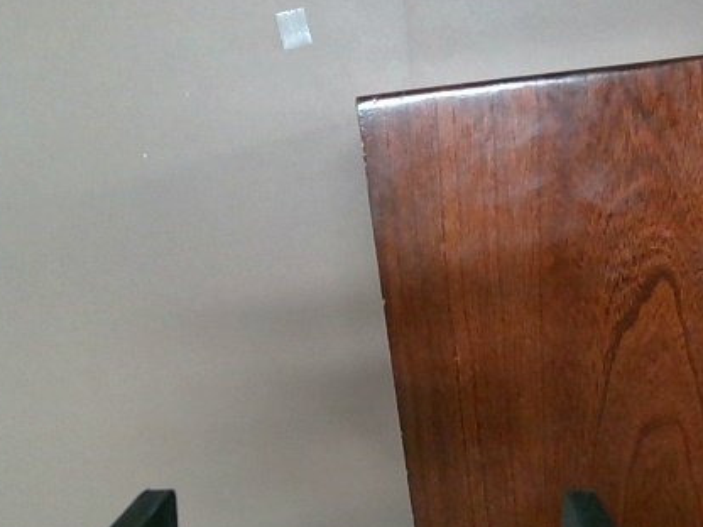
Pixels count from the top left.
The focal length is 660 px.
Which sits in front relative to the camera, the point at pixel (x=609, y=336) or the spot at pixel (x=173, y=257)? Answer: the point at pixel (x=609, y=336)
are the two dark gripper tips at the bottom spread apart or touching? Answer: spread apart
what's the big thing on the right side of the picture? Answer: a glossy reddish-brown wooden panel
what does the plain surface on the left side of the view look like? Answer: it's a smooth, plain greyish-beige surface with a few tiny specks on it.
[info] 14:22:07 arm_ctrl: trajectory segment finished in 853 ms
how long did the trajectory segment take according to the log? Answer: 853 ms
